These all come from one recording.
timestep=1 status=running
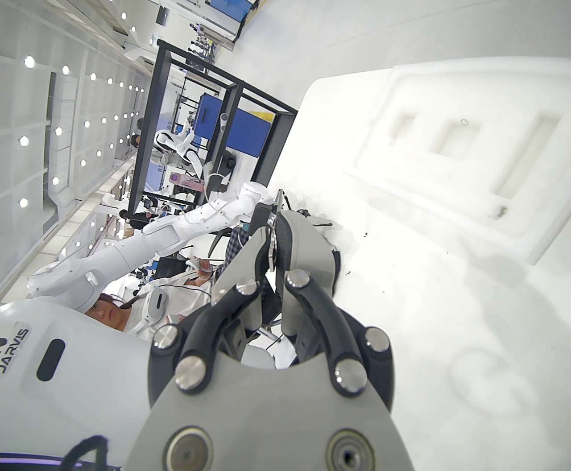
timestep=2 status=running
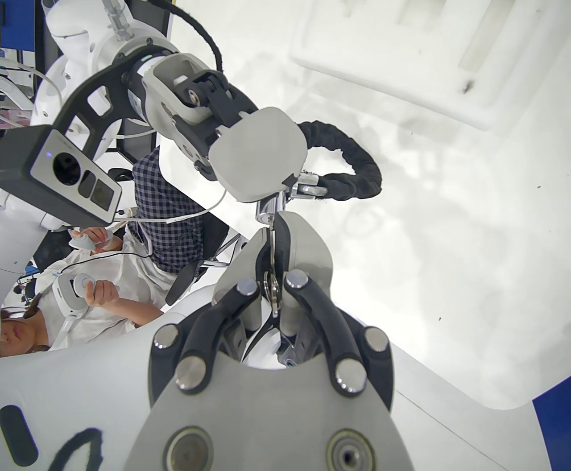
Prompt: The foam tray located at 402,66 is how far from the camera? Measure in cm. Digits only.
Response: 26.8

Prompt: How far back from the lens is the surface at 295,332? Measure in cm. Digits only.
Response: 8.8

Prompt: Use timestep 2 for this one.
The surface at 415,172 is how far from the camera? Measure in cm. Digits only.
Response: 32.1

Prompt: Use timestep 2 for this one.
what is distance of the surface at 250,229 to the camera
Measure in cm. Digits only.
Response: 52.5

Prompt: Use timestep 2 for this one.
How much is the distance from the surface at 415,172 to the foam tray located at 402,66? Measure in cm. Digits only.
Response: 14.7

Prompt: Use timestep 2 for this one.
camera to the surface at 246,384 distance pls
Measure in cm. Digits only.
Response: 5.5

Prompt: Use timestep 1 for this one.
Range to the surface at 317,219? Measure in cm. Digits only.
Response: 46.1

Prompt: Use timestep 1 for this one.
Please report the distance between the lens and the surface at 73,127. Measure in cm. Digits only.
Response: 365.4

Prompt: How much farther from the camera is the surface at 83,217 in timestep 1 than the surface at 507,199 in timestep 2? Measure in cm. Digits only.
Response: 395.0

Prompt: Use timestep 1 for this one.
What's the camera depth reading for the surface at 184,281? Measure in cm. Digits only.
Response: 104.3

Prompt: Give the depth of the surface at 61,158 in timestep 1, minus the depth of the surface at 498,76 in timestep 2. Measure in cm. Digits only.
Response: 339.0

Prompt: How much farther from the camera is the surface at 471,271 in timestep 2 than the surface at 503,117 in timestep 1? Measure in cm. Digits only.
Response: 8.6

